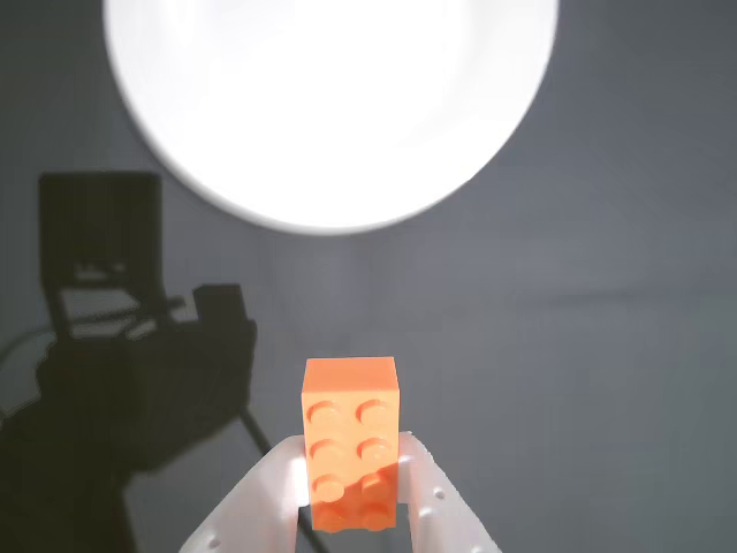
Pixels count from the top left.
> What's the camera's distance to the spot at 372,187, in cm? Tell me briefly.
In camera coordinates, the spot at 372,187 has a depth of 18.2 centimetres.
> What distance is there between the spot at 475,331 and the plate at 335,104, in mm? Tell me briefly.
The estimated distance from the plate at 335,104 to the spot at 475,331 is 128 millimetres.
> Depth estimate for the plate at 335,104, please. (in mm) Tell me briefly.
Along the camera's viewing axis, the plate at 335,104 is 190 millimetres out.
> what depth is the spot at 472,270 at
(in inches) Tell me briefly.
The spot at 472,270 appears at a camera distance of 7.7 inches.
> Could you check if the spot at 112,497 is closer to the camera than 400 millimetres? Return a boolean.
true
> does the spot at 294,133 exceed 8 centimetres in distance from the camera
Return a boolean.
true
